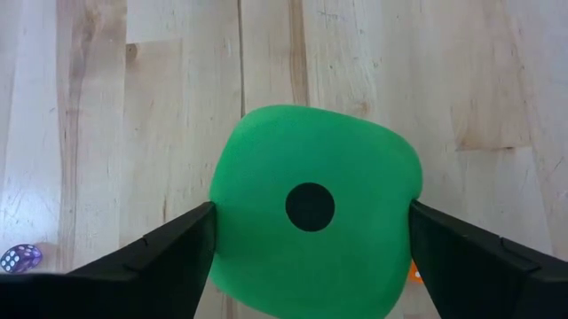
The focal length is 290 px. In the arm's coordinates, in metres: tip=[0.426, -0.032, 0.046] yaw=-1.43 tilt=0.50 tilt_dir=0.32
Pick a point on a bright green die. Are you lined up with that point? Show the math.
Bright green die: at (316, 185)
Where the gripper would land: (313, 212)
Offset right in the picture ≈ 0.002 m
Offset up in the picture ≈ 0.009 m
Picture right, in the arm's axes = (cos(yaw), sin(yaw)) = (cos(-1.43), sin(-1.43)) = (0.140, -0.990)
Picture up, in the arm's axes = (-sin(yaw), cos(yaw)) = (0.990, 0.140)
Move = offset right * picture right + offset up * picture up = 0.002 * (0.140, -0.990) + 0.009 * (0.990, 0.140) = (0.009, -0.001) m
New position = tip + move = (0.426, -0.032) + (0.009, -0.001) = (0.435, -0.033) m
Length of the move = sqrt(0.009^2 + (-0.001)^2) = 0.009 m
Lined up (within 0.02 m)? 0.009 < 0.02, so yes
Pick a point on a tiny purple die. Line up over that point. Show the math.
Tiny purple die: at (20, 258)
Where the gripper would land: (313, 212)
Offset right in the picture ≈ -0.184 m
Offset up in the picture ≈ -0.030 m
Picture right, in the arm's axes = (cos(yaw), sin(yaw)) = (cos(-1.43), sin(-1.43)) = (0.140, -0.990)
Picture up, in the arm's axes = (-sin(yaw), cos(yaw)) = (0.990, 0.140)
Move = offset right * picture right + offset up * picture up = -0.184 * (0.140, -0.990) + (-0.030) * (0.990, 0.140) = (-0.055, 0.178) m
New position = tip + move = (0.426, -0.032) + (-0.055, 0.178) = (0.371, 0.146) m
Length of the move = sqrt((-0.055)^2 + 0.178^2) = 0.186 m
Lined up to begin with (within 0.02 m)? 0.186 >= 0.02, so no
